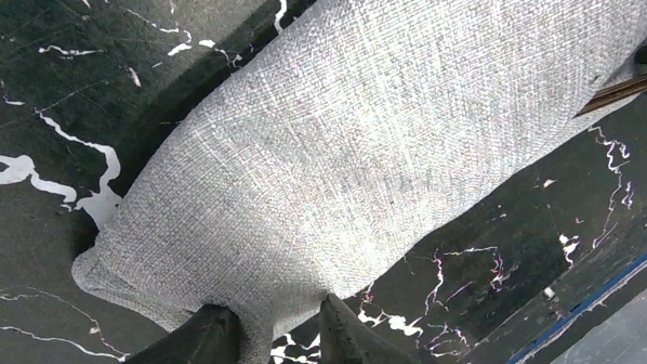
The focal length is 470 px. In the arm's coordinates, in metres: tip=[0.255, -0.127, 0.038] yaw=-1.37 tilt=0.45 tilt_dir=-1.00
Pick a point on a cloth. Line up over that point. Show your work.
Cloth: at (419, 88)
Where the gripper would land: (277, 297)
Gap right in the image ≈ 0.036 m
Gap up in the image ≈ 0.064 m
Image right, in the arm's axes = (cos(yaw), sin(yaw)) = (cos(-1.37), sin(-1.37)) = (0.199, -0.980)
Image up, in the arm's axes = (-sin(yaw), cos(yaw)) = (0.980, 0.199)
Move = gap right × image right + gap up × image up = 0.036 × (0.199, -0.980) + 0.064 × (0.980, 0.199) = (0.070, -0.023) m
Target = tip + move = (0.255, -0.127) + (0.070, -0.023) = (0.325, -0.150) m
Length of the move = √(0.070² + (-0.023)²) = 0.074 m
Lined up already (within 0.02 m)? 0.074 ≥ 0.02, so no
